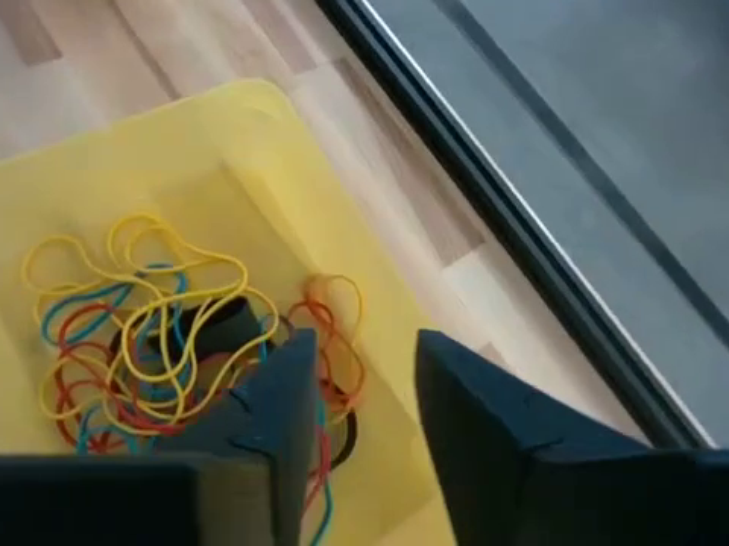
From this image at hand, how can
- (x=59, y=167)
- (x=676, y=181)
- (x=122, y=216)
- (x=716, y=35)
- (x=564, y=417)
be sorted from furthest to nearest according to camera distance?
1. (x=716, y=35)
2. (x=676, y=181)
3. (x=122, y=216)
4. (x=59, y=167)
5. (x=564, y=417)

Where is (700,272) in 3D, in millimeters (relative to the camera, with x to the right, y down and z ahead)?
(1092, -2, 1681)

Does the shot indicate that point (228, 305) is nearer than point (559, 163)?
Yes

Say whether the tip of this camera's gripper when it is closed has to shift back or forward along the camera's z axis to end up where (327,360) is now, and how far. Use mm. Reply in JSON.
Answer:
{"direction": "forward", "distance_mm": 174}

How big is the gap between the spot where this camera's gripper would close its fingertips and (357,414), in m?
0.184

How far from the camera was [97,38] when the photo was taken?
314 millimetres

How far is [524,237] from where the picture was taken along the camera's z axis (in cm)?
34.1

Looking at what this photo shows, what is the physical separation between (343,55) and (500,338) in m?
0.233

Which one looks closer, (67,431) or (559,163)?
(67,431)

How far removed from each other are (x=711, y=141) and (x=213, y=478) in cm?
231.2

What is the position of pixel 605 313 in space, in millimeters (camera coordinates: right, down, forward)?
(161, 27, 343)

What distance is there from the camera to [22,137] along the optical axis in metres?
0.277

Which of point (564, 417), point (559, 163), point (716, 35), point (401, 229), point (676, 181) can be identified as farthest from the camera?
point (716, 35)

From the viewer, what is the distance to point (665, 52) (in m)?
1.985

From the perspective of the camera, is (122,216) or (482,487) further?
(122,216)

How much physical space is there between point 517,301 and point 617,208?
1528 mm

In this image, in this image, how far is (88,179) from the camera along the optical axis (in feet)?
0.821

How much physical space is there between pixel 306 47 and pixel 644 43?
2088 millimetres

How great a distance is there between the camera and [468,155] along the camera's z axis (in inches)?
13.74

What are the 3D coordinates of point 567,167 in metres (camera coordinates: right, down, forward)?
(0.660, -0.345, 1.664)

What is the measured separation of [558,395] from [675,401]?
0.263ft

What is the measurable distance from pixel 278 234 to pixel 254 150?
0.194 ft

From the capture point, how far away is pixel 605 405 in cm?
33.5

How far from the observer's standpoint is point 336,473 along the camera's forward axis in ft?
0.881

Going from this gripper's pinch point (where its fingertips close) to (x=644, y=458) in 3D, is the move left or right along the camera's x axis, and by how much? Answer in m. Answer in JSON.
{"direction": "right", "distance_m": 0.022}

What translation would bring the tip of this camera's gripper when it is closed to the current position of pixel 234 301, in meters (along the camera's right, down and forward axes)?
(-0.070, -0.004, 0.144)

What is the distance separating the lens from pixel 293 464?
0.066 meters
